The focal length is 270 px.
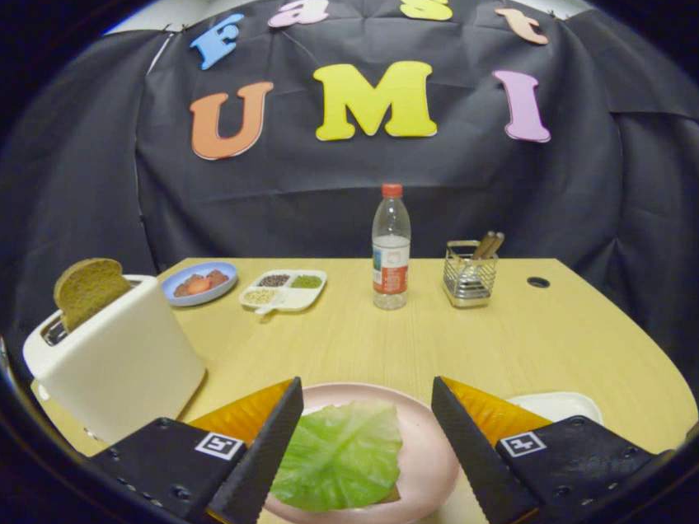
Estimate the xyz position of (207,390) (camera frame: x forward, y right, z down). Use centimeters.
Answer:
(27.5, -19.5, 19.3)

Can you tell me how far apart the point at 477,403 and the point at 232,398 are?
296mm

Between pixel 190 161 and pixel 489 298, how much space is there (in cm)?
99.6

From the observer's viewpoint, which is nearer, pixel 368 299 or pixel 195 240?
pixel 368 299

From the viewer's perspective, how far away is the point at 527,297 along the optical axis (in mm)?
443

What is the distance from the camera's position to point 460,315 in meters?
0.416

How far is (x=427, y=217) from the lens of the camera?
755 mm

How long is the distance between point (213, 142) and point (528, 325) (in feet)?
3.368

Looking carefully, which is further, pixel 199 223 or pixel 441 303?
pixel 199 223

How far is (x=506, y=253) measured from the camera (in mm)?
765

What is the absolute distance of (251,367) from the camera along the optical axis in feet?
1.072

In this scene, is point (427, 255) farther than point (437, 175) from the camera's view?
Yes

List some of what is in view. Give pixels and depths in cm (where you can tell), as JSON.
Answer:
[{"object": "water bottle", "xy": [391, 249]}, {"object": "wooden table", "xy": [565, 343], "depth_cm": 29.5}, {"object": "white tray", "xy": [559, 404], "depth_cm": 18.6}, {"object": "cream toaster", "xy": [116, 360]}, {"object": "pink plate", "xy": [432, 459], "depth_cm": 16.4}, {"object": "green leaf", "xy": [340, 454], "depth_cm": 17.7}]

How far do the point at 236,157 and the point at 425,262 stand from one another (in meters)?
0.677

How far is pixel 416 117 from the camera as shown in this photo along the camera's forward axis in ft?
2.137

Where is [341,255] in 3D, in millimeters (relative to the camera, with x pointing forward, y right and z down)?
(818, -24, -22)

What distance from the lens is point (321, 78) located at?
62.7 cm

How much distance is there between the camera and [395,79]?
1.991 ft
